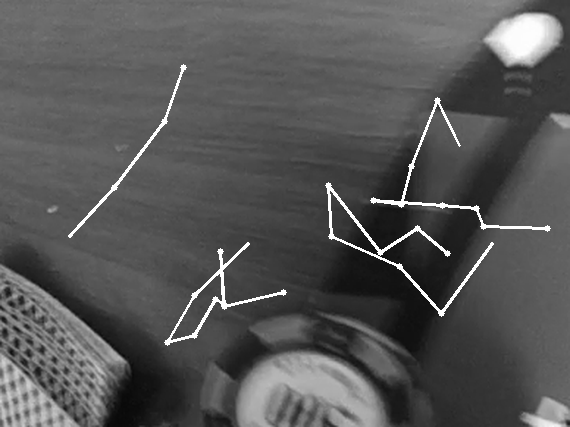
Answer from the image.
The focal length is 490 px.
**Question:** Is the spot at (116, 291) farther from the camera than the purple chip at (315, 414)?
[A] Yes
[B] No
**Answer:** [A] Yes

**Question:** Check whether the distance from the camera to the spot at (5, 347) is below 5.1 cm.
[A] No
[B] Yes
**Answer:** [A] No

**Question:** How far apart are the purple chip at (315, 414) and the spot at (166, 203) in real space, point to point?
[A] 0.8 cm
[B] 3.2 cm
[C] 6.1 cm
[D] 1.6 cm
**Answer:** [C] 6.1 cm

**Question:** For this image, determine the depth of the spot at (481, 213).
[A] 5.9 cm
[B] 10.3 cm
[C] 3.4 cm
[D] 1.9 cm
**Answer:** [B] 10.3 cm

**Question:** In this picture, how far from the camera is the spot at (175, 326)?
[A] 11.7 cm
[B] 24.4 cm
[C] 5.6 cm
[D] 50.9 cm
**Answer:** [A] 11.7 cm

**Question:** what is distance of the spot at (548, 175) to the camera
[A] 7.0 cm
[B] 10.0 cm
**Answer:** [B] 10.0 cm

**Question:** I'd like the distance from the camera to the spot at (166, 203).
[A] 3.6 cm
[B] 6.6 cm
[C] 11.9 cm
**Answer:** [C] 11.9 cm

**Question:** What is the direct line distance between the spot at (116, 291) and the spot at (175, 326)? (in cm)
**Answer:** 1.8 cm

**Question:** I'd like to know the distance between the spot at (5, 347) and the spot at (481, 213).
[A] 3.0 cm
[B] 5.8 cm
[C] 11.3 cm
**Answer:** [C] 11.3 cm

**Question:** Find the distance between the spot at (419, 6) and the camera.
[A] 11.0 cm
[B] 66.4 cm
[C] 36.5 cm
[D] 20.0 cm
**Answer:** [A] 11.0 cm

